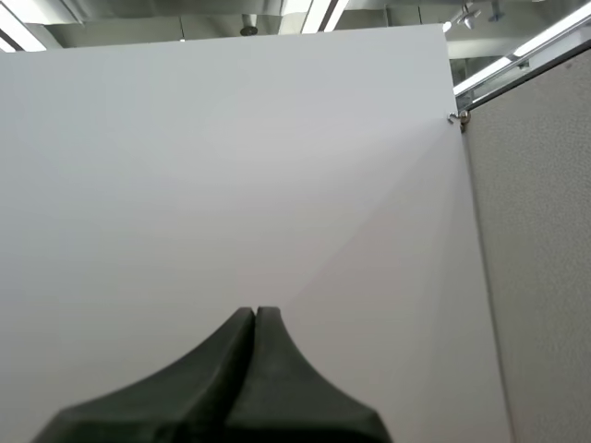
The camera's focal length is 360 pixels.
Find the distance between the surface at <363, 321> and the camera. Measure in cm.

approximately 54.6 cm

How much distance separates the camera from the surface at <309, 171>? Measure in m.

approximately 0.535 m

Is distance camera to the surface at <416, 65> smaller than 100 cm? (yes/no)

yes

